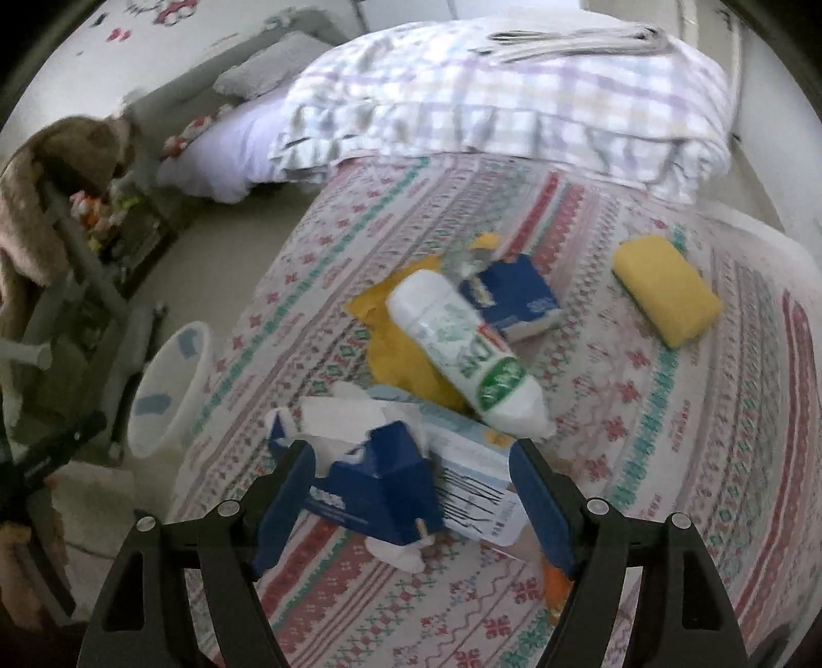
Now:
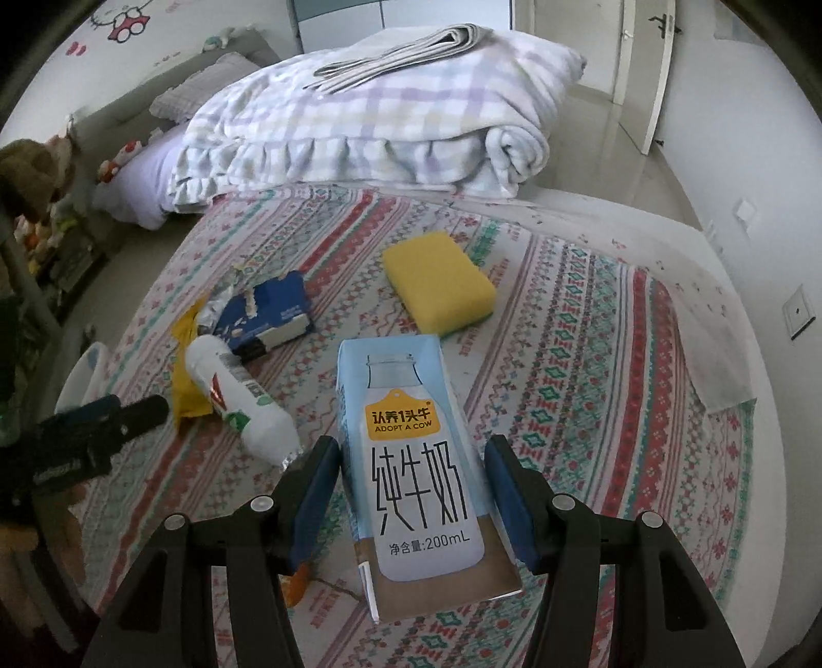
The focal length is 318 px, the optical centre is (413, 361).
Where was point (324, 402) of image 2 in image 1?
[585, 411]
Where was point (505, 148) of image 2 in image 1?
[700, 161]
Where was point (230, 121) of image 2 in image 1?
[358, 80]
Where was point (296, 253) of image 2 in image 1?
[494, 231]
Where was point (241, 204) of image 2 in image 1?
[385, 170]
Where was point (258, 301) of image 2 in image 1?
[489, 287]
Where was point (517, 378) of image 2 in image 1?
[732, 391]
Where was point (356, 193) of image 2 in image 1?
[542, 174]
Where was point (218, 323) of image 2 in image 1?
hidden
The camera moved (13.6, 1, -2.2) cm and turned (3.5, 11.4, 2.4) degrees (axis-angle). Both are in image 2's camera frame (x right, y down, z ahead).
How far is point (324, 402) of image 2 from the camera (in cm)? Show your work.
Same point in image 1: (585, 411)
Lens distortion: too large to triangulate
Depth ≈ 21.5 cm
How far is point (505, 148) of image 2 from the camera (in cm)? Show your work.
Same point in image 1: (700, 161)
Lens distortion: too large to triangulate
Depth ≈ 23.4 cm
